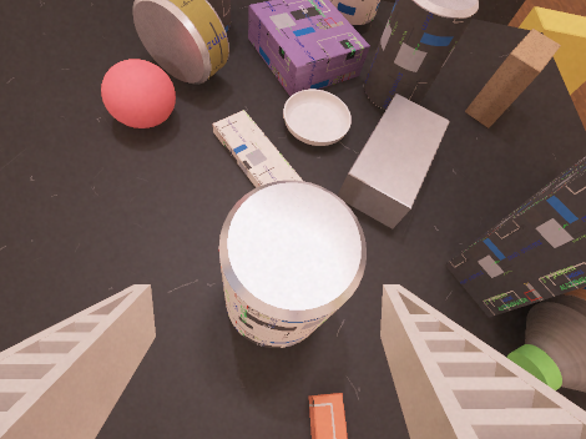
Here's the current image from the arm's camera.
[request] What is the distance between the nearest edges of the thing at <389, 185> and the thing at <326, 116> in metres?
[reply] ~0.022 metres
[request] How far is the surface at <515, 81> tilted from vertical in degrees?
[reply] ~0 deg
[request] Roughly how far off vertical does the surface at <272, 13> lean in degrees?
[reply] ~90 deg
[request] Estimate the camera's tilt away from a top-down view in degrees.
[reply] ~26 deg
